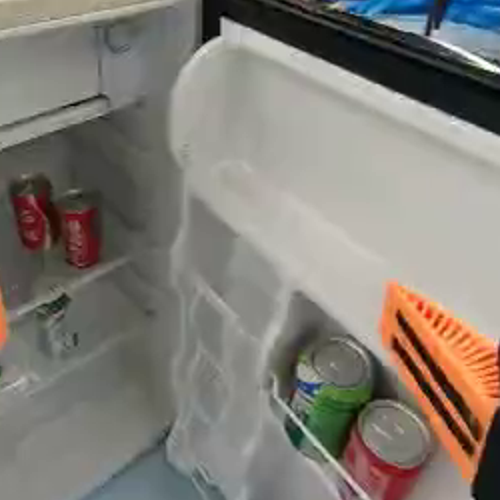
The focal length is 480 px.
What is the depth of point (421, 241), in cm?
33.2
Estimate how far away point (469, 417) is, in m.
0.13
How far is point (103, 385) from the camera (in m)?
0.92
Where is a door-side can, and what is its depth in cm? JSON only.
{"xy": [337, 369], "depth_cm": 40.4}
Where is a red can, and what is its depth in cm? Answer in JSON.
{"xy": [79, 209], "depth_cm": 62.9}
